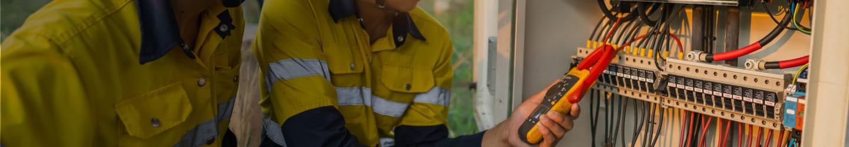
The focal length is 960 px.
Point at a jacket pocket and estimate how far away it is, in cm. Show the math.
Location: (154, 110)
Edge pixels: (121, 121), (187, 100)
Size in the image = √((187 − 121)² + (121 − 100)²) = 69 px
Physical size ≈ 13.0 cm
Depth = focal length × physical size ÷ size in the image = 960 × 13.0 ÷ 69 = 180.9 cm
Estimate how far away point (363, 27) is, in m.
2.242
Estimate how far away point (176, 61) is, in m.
1.821
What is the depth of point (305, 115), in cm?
204.0
